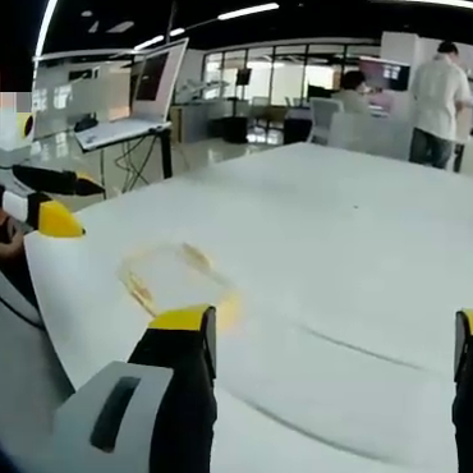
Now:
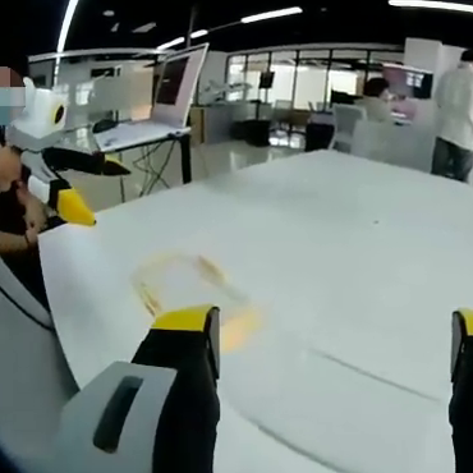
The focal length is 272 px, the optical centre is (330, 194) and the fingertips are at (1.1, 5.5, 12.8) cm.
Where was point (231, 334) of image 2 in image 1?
[222, 318]
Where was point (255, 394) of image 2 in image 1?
[248, 376]
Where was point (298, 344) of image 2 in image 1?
[286, 325]
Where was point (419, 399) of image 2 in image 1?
[413, 371]
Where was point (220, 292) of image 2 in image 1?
[207, 278]
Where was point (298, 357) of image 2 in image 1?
[287, 337]
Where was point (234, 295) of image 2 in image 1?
[221, 280]
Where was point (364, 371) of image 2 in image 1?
[356, 347]
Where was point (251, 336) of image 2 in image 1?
[240, 320]
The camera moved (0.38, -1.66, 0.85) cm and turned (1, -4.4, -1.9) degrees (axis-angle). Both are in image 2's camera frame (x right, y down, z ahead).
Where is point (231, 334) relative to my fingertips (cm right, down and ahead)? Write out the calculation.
Match in image 1: (222, 318)
Lens distortion: too large to triangulate
Estimated depth ≈ 25.6 cm
Right of the camera ≈ -10.9 cm
Down from the camera ≈ 15.6 cm
Offset = (right, down, depth) - fingertips = (-10.9, 15.6, 25.6) - (1.1, 5.5, 12.8) = (-12.0, 10.1, 12.8) cm
Would closing now pinch that exact spot? no
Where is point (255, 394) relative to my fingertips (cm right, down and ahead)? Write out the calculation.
Match in image 1: (248, 376)
Lens distortion: too large to triangulate
Estimated depth ≈ 19.1 cm
Right of the camera ≈ -6.9 cm
Down from the camera ≈ 18.3 cm
Offset = (right, down, depth) - fingertips = (-6.9, 18.3, 19.1) - (1.1, 5.5, 12.8) = (-8.0, 12.8, 6.3) cm
Would closing now pinch that exact spot? no
